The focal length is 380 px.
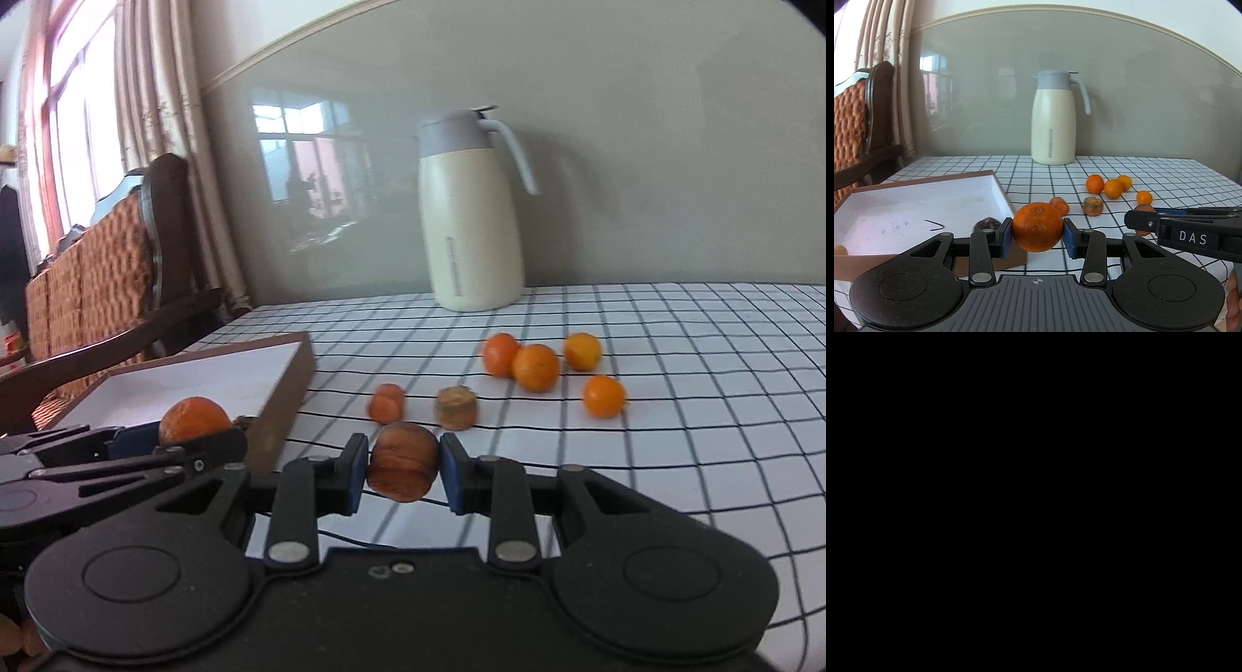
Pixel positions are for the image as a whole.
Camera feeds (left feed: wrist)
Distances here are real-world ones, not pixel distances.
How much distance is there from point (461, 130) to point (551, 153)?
17.2cm

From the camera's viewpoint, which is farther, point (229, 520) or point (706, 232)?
point (706, 232)

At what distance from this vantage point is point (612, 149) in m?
0.466

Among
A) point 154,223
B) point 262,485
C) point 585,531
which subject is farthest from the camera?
point 154,223

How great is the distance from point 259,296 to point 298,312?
207 millimetres

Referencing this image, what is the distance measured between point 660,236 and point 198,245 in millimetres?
919

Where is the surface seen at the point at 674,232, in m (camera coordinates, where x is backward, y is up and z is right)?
(-0.474, 0.184, 0.419)

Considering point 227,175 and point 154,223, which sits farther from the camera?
point 227,175

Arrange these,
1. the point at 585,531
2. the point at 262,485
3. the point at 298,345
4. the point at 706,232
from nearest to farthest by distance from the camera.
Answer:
the point at 585,531 → the point at 262,485 → the point at 298,345 → the point at 706,232

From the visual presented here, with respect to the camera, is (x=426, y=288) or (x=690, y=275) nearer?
(x=690, y=275)

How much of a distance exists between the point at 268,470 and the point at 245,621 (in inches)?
9.57

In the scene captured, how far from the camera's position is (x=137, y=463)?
115 mm

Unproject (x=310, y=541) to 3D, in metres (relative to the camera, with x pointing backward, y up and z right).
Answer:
(-0.060, -0.033, -0.016)

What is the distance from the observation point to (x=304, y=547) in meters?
0.058

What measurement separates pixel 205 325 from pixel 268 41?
2.138ft

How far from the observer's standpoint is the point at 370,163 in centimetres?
62.7

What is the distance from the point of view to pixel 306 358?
397mm

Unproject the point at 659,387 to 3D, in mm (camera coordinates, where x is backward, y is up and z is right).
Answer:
(-271, -31, 214)

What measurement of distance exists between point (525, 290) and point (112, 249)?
921 millimetres

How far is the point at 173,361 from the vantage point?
43.9cm

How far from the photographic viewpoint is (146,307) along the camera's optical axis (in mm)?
689

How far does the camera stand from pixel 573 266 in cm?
56.5

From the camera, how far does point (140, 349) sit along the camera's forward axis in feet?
1.939
